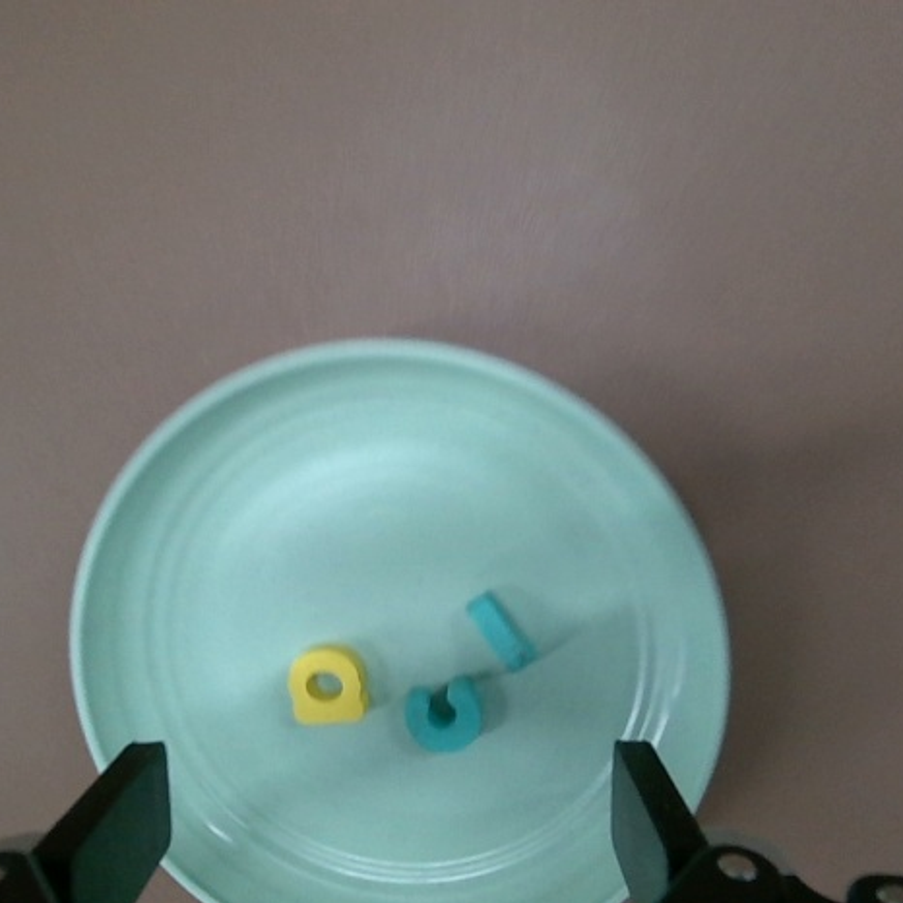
Looking at the wrist camera feed, what's the up/down separation between the green plate at pixel [183, 504] and the gripper's pointing line? Report lengths in centimeters. up: 4.6
Determine the axial distance between the fingertips and the green plate at pixel [183, 504]. Report lengths in centimeters. Number only. 7.6
I'm aiming for the green plate at pixel [183, 504]: left or right from here? left
